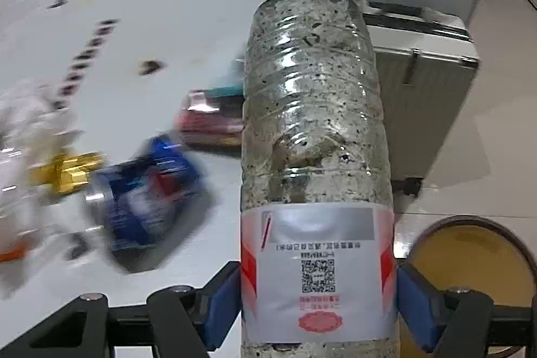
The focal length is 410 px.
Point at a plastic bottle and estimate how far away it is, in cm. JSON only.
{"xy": [313, 136], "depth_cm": 13.8}
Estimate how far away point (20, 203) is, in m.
0.28
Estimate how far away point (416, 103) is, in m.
0.98
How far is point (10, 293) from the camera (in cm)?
26.4
